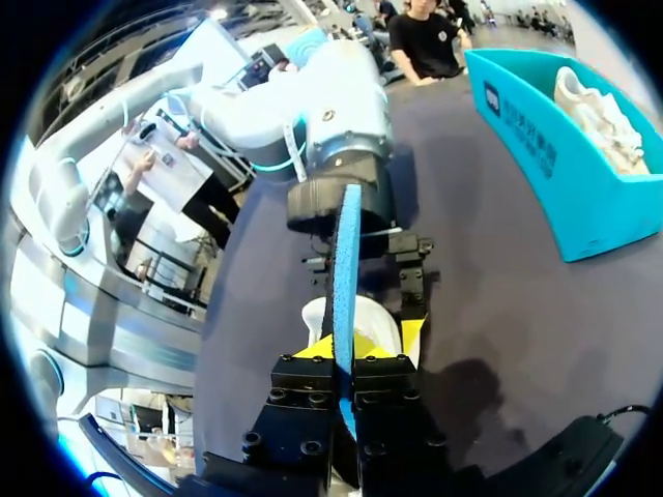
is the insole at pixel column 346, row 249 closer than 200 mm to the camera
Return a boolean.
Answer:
True
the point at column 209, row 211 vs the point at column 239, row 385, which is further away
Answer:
The farther one is the point at column 209, row 211.
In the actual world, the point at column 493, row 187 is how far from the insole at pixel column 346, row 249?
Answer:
Looks like 267 mm.
